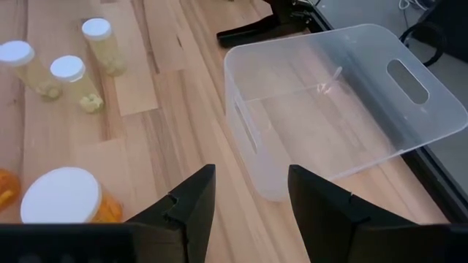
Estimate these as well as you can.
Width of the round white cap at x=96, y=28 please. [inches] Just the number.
1.1
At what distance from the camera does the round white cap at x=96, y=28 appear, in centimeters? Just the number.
23.6
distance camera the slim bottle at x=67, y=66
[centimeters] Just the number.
21.0
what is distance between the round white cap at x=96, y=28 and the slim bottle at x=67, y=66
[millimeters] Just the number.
54
